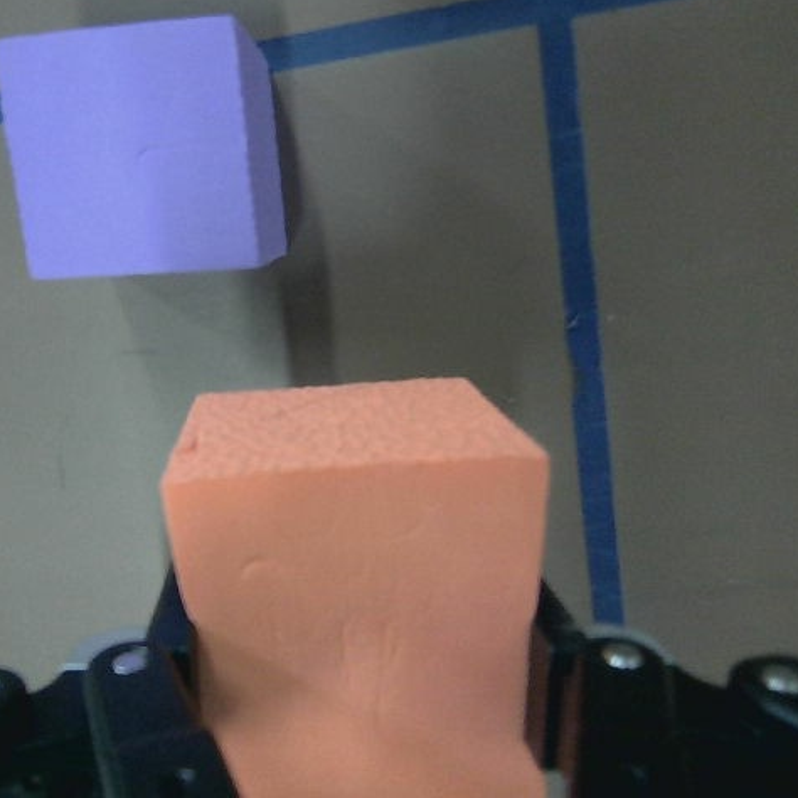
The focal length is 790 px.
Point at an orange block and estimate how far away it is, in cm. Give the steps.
Pixel: (357, 524)
Edge pixels: (182, 588), (537, 588)
Apparent span = 537 − 182 = 355 px
Real span ≈ 5.5 cm
Distance = focal length × real span / apparent span = 790 × 5.5 / 355 = 12.2 cm
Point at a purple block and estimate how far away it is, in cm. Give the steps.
Pixel: (140, 133)
Edge pixels: (128, 25), (152, 273)
Apparent span = √((152 − 128)² + (273 − 25)²) = 249 px
Real span ≈ 5.9 cm
Distance = focal length × real span / apparent span = 790 × 5.9 / 249 = 18.7 cm
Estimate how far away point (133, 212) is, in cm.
19.8
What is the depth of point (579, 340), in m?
0.25
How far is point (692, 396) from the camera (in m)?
0.25
